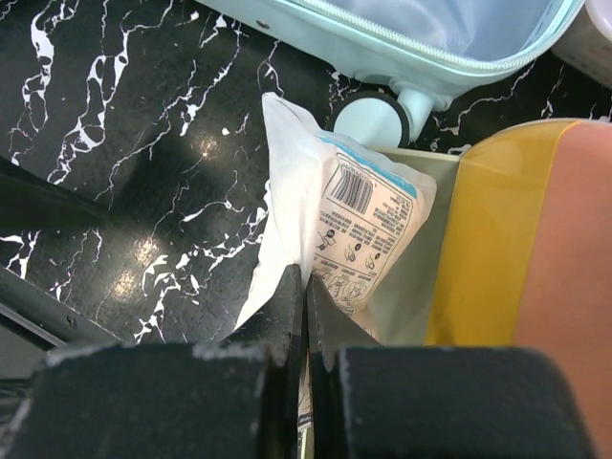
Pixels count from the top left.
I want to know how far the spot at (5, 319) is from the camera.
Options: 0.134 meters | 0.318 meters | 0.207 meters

0.318 meters

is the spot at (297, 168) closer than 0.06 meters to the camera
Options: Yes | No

No

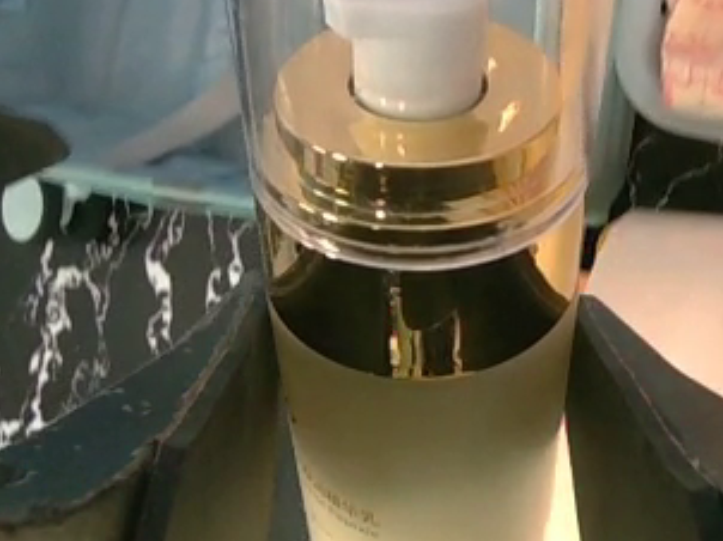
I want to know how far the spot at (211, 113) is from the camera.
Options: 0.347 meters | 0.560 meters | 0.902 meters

0.560 meters

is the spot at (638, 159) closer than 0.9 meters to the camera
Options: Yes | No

Yes

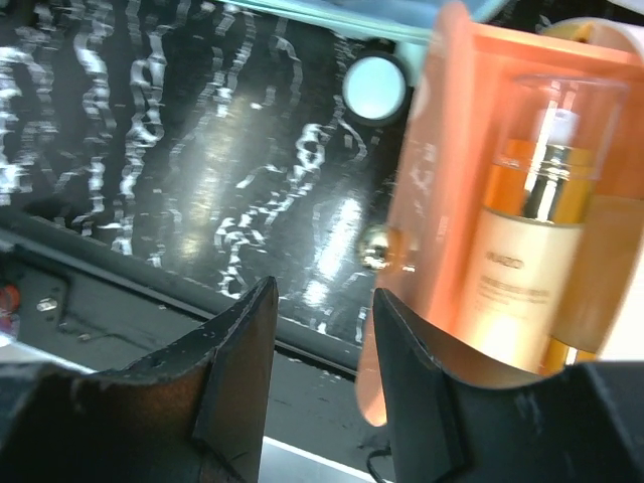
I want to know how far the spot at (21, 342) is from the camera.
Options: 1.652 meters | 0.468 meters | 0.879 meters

0.468 meters

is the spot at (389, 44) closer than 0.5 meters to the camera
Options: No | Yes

Yes

